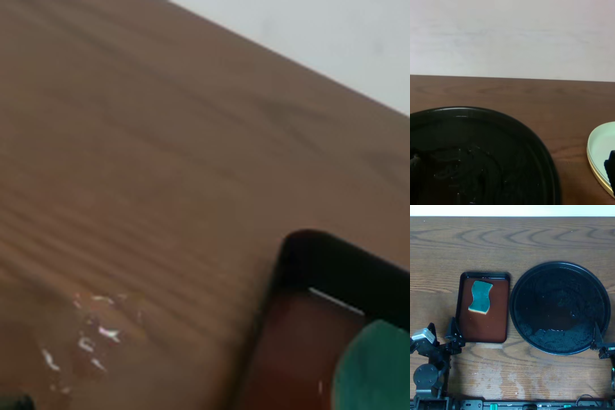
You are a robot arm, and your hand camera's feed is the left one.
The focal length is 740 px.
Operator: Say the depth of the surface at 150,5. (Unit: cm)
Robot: Approximately 58.4 centimeters.
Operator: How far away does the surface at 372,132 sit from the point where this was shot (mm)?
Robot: The camera is 551 millimeters from the surface at 372,132.
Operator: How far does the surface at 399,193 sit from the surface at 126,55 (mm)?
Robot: Somewhere around 209 millimeters.
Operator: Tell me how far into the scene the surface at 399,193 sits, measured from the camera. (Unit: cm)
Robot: Around 49.6 centimeters.
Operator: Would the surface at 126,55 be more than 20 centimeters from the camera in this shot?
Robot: Yep
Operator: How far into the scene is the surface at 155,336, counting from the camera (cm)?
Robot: Estimated at 33.2 centimeters.
